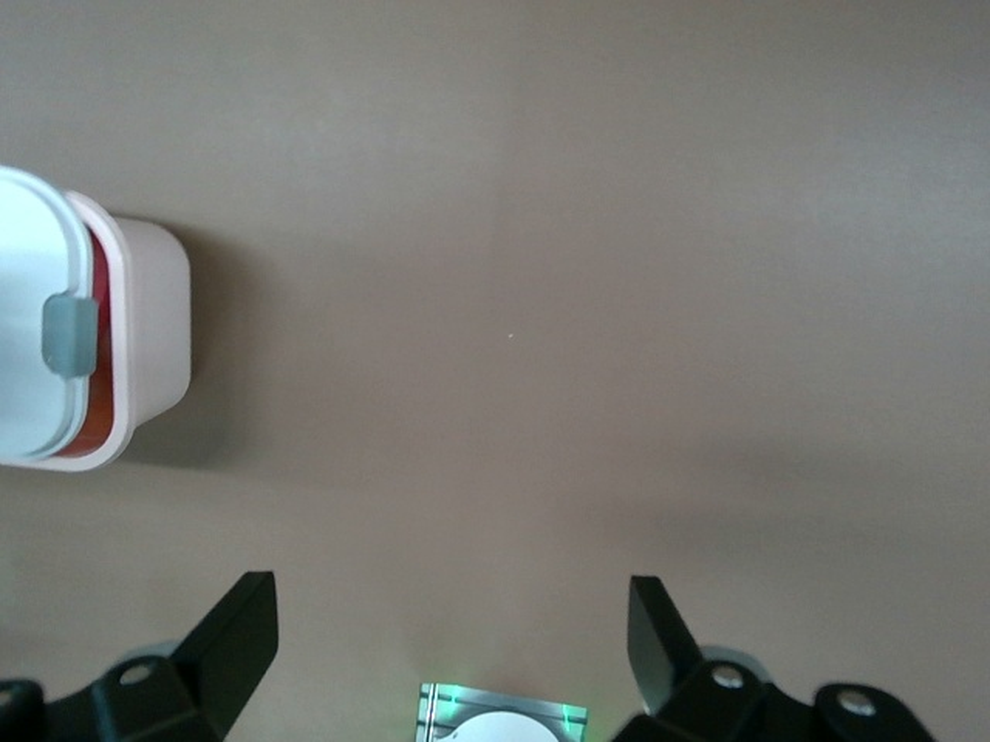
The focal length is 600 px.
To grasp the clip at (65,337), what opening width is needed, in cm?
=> 4.3 centimetres
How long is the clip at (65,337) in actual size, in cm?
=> 6.6 centimetres
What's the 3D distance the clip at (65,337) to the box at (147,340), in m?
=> 0.069 metres
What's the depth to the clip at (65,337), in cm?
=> 46.4 centimetres
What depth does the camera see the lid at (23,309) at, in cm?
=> 46.8 centimetres
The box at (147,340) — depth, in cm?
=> 52.6 centimetres
